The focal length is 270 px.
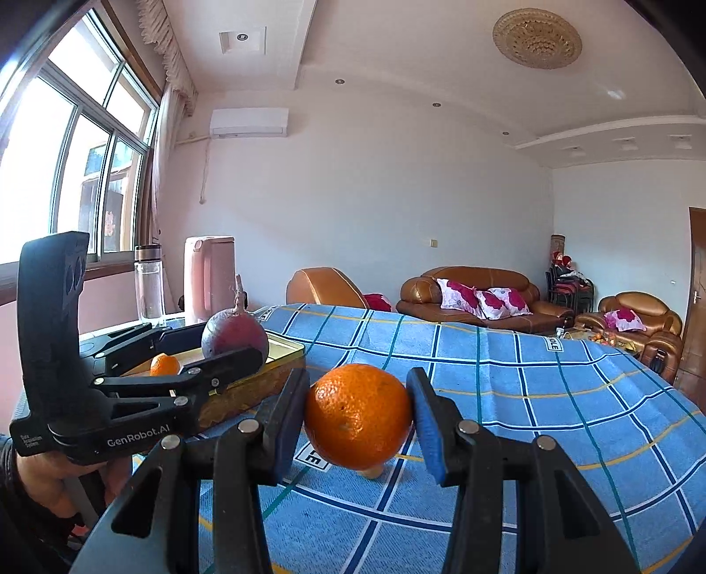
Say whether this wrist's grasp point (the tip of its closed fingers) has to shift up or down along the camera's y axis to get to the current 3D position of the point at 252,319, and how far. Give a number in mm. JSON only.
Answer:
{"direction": "up", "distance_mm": 26}

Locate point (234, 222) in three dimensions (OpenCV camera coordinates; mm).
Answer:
(-1171, -786, 2352)

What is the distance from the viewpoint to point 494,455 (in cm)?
6.0

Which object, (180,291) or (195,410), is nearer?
(195,410)

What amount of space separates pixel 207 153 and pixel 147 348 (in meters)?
2.818

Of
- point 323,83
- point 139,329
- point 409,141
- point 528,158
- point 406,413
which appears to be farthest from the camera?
point 528,158

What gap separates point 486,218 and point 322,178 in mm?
2134

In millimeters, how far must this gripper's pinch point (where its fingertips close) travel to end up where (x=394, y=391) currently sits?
34

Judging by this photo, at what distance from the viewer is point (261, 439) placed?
0.073 m

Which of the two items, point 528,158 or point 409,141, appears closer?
point 409,141

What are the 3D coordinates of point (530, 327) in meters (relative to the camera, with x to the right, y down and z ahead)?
(1.758, 0.239, 2.329)

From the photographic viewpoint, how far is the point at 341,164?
251.9cm

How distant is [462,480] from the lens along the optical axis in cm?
6.1

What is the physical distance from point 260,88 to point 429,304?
2890 mm

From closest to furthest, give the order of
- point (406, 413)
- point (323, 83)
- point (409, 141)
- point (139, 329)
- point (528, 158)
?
point (406, 413)
point (139, 329)
point (323, 83)
point (409, 141)
point (528, 158)

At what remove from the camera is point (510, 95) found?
197.5cm

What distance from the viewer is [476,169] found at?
2969 mm

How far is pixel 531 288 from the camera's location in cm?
305.3

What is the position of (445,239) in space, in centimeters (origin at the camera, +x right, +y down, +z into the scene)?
(105.4, -75.9, 300.6)

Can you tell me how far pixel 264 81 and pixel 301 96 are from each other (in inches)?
17.35

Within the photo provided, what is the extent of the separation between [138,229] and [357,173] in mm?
2192

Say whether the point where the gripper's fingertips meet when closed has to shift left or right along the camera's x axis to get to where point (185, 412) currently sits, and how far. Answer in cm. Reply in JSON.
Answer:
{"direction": "left", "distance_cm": 7.6}

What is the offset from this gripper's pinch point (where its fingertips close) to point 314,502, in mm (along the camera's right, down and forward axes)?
(-35, 123, 44)

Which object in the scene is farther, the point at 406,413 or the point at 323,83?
the point at 323,83

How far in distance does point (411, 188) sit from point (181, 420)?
308.0 centimetres

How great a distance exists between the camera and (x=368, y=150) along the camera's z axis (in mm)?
2562

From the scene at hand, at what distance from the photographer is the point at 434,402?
8.9 centimetres
